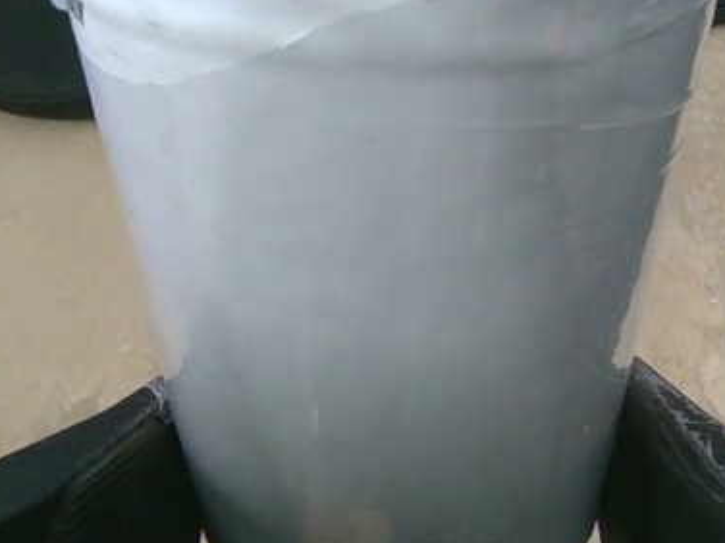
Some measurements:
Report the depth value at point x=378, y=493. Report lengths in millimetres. 99 mm.
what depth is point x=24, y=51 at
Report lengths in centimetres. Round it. 57 cm.
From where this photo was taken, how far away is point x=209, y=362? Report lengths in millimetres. 95 mm.
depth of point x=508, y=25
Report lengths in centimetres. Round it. 6 cm.
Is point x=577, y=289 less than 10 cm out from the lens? Yes.
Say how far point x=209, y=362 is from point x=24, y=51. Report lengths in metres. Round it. 0.54 m.
